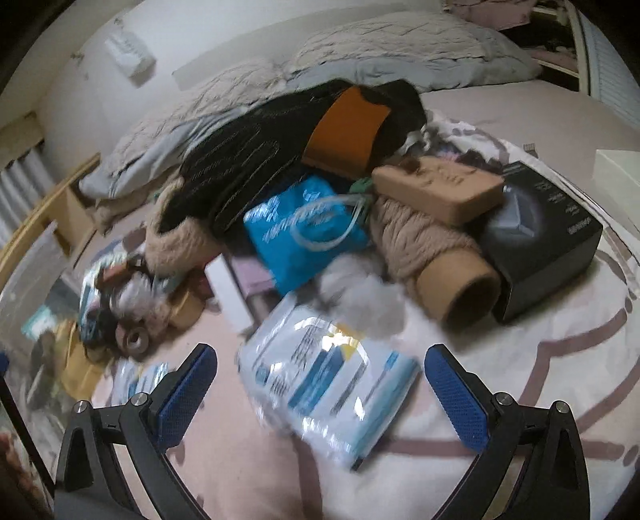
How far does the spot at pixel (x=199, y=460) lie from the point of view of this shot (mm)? 122 millimetres
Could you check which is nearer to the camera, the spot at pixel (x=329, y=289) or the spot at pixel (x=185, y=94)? The spot at pixel (x=329, y=289)
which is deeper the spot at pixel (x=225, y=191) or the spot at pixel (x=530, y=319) The spot at pixel (x=225, y=191)
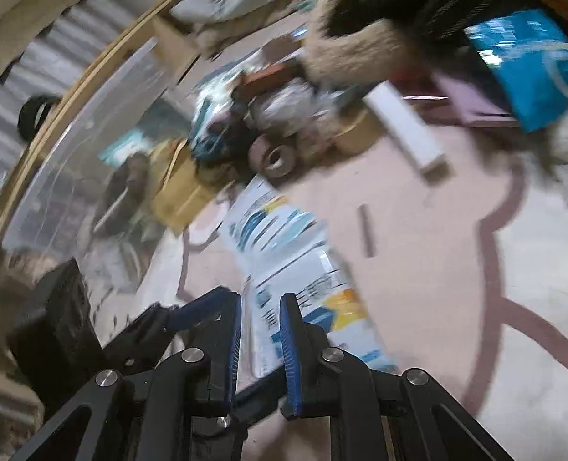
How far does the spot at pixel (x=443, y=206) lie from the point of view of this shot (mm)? 145 millimetres
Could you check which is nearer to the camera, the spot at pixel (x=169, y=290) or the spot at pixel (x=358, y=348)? The spot at pixel (x=358, y=348)
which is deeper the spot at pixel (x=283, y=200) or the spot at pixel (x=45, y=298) The spot at pixel (x=283, y=200)
